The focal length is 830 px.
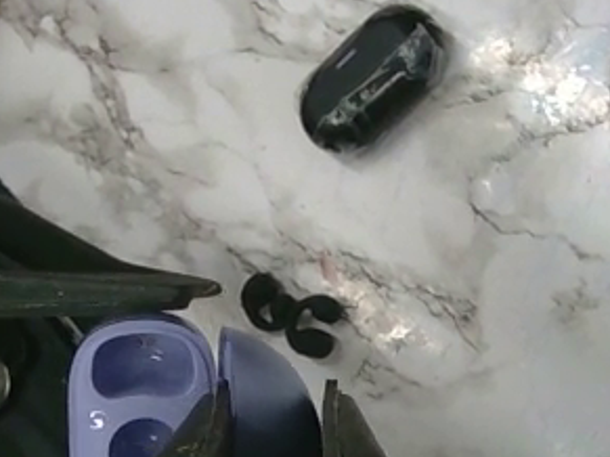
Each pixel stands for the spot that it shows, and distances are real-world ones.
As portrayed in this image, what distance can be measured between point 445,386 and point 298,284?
8.1 cm

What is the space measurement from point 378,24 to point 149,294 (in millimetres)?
199

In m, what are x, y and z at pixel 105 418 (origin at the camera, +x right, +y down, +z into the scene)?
(-0.036, 0.035, 0.148)

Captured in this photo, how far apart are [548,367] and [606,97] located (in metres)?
0.098

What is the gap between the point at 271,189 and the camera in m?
0.372

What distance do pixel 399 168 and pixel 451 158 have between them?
0.076ft

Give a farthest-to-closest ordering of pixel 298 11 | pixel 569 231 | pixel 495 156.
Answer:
pixel 298 11 → pixel 495 156 → pixel 569 231

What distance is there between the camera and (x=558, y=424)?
0.934ft

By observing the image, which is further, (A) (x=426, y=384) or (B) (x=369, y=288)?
(B) (x=369, y=288)

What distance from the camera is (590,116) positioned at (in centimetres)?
29.7

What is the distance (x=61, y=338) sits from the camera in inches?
16.96

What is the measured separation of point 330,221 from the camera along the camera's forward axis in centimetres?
35.2

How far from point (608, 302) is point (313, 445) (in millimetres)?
167

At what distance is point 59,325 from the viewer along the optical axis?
0.437 metres

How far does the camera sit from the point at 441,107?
33.1 cm

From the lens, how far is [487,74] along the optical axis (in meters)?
0.322

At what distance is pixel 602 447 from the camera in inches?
10.84

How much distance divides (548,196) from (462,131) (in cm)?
4.4

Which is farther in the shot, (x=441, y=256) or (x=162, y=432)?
(x=441, y=256)

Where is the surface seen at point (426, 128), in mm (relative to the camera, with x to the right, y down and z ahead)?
(49, -39, 333)

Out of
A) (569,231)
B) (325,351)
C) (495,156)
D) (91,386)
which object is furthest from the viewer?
(325,351)

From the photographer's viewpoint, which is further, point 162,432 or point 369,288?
point 369,288

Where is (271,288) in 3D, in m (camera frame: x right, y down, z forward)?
(-0.014, 0.026, 0.356)
